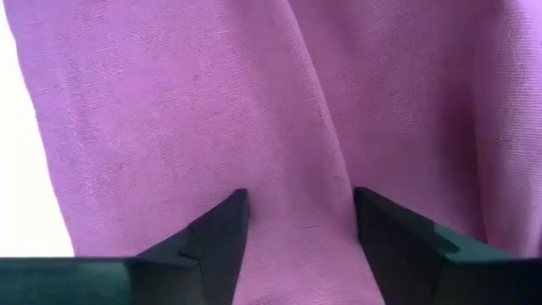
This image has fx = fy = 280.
Input: Relative to where the hand is now, is the cloth at (255, 111) left or right? Reply in plain English.
Output: Left, judging by the image.
Input: With 2.2 cm more along my pointing direction, would I still be short of the cloth at (255, 111)? (yes/no)
Output: No
